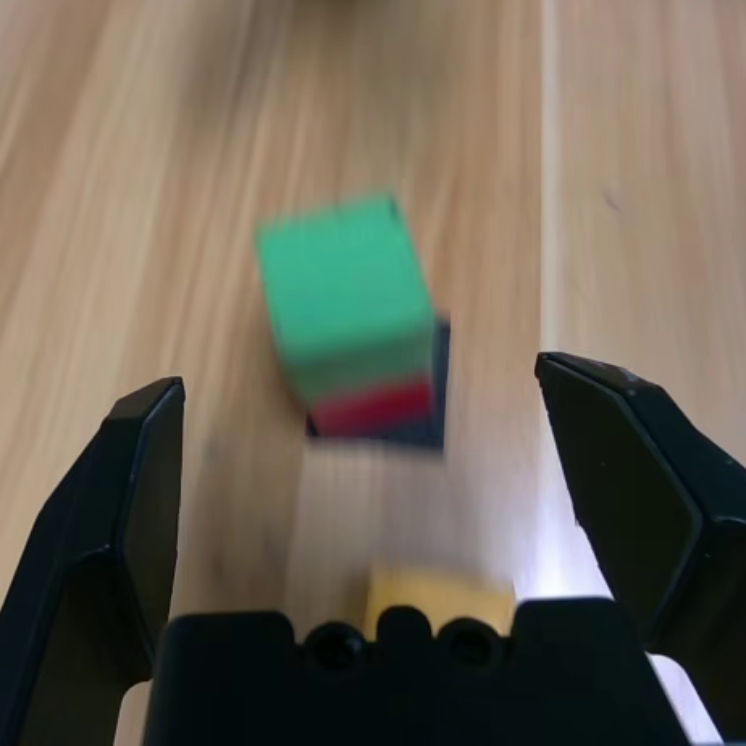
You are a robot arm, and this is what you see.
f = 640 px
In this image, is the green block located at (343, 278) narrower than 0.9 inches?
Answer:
no
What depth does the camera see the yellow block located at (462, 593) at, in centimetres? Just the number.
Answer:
19.3
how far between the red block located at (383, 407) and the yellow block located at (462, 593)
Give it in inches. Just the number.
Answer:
2.5
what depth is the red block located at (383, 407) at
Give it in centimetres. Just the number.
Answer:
21.5
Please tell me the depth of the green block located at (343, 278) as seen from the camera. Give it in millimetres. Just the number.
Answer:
175
